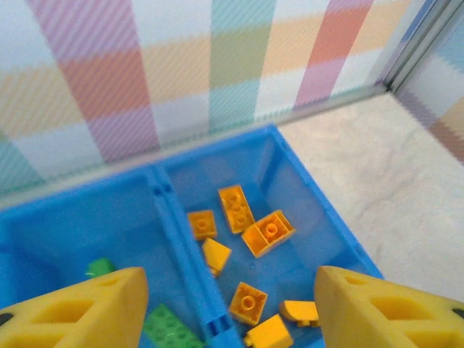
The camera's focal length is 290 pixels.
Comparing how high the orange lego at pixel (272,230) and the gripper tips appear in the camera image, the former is higher.
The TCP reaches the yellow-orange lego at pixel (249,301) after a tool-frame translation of 1 inch right, 7 inches down and 6 inches forward.
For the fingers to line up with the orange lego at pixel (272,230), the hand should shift 2 inches right.
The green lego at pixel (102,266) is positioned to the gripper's left.
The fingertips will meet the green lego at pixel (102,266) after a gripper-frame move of 5 inches left, 6 inches down and 7 inches forward.
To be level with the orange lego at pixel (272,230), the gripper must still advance 9 inches.
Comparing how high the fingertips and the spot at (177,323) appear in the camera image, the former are higher.
